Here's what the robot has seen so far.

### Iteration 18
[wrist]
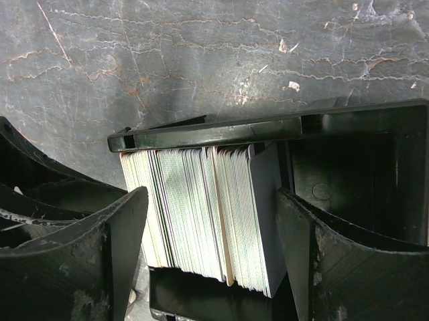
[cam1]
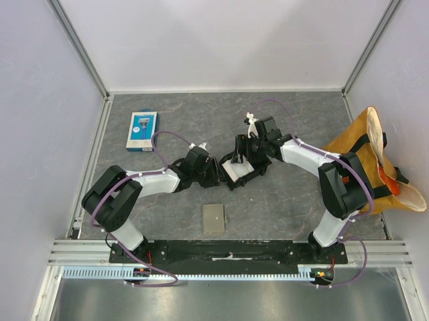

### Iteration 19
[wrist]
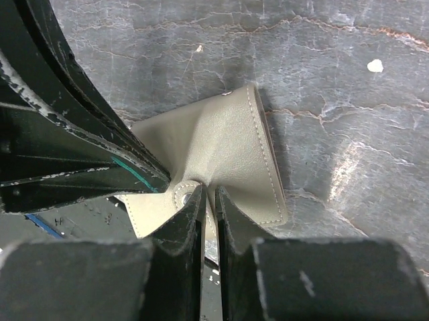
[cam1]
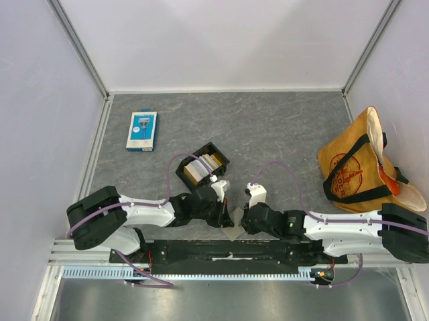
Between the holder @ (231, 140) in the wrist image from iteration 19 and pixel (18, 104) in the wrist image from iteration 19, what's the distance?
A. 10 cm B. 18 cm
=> A
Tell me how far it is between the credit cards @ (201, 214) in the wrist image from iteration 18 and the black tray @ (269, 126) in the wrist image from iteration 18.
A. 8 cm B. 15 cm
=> A
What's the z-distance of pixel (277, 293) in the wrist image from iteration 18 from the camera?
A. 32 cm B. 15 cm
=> B
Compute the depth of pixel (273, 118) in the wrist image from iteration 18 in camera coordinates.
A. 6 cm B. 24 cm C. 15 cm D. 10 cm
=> D
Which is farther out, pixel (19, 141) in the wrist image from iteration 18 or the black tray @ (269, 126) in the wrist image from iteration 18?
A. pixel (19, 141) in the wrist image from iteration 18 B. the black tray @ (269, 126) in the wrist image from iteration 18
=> A
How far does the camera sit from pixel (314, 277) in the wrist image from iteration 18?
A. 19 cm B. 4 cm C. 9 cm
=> C
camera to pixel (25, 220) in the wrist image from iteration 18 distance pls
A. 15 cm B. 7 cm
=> A
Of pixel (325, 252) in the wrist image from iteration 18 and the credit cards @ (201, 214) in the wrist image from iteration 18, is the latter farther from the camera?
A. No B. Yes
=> B
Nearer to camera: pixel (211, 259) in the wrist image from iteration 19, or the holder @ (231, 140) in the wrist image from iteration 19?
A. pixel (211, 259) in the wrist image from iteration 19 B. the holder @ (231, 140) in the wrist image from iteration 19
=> B
